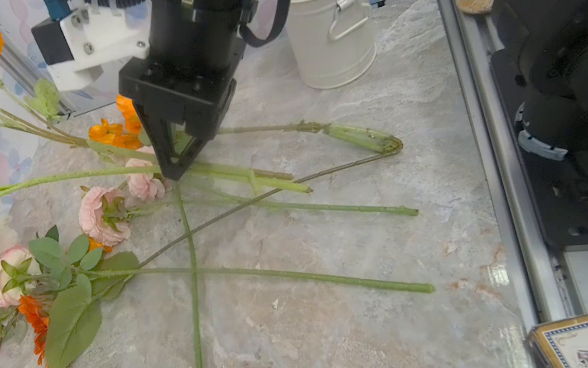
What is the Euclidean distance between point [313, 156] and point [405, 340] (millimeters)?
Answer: 201 mm
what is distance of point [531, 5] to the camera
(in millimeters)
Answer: 290 mm
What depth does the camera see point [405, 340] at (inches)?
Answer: 12.8 in
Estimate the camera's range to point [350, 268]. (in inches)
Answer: 14.4 in
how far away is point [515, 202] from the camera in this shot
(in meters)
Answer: 0.367 m
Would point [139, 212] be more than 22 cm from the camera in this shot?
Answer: yes
